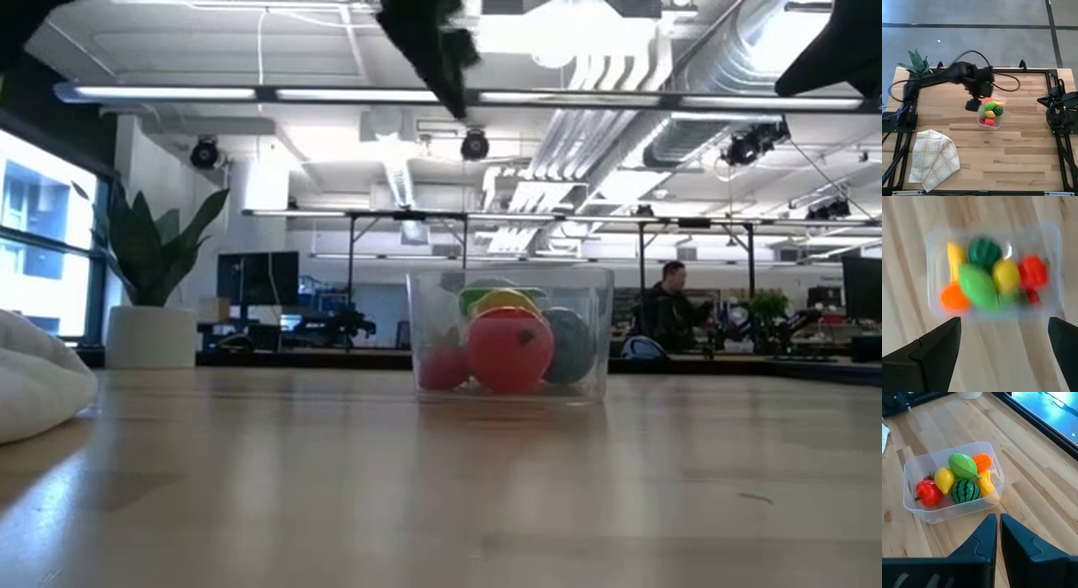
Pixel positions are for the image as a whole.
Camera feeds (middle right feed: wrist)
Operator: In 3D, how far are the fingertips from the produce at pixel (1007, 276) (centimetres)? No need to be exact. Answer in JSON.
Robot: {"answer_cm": 17}
